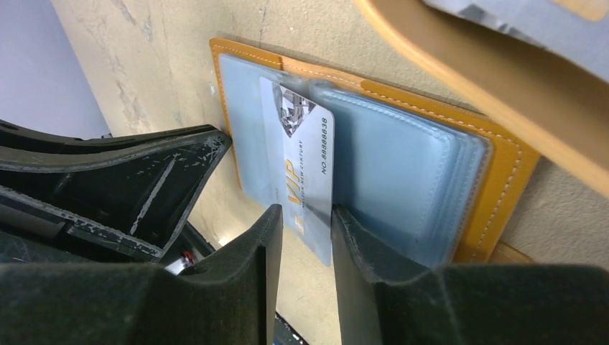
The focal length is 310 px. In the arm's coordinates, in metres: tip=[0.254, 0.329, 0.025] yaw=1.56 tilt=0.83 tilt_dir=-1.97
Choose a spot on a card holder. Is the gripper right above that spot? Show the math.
Card holder: pixel (489, 161)
Where the gripper would land: (310, 207)
Offset right in the image ~ 0.064 m
Offset up in the image ~ 0.052 m
Image right, in the arm's axes = (cos(yaw), sin(yaw)) = (cos(1.56), sin(1.56)) = (0.011, 1.000)
Image up, in the arm's axes = (-sin(yaw), cos(yaw)) = (-1.000, 0.011)
Move = offset right * image right + offset up * image up = 0.064 * (0.011, 1.000) + 0.052 * (-1.000, 0.011) = (-0.051, 0.065) m
Goal = tip + move = (0.254, 0.329) + (-0.051, 0.065) = (0.203, 0.394) m
Length of the move = sqrt((-0.051)**2 + 0.065**2) = 0.083 m
Lined up (within 0.02 m)? 0.083 >= 0.02, so no
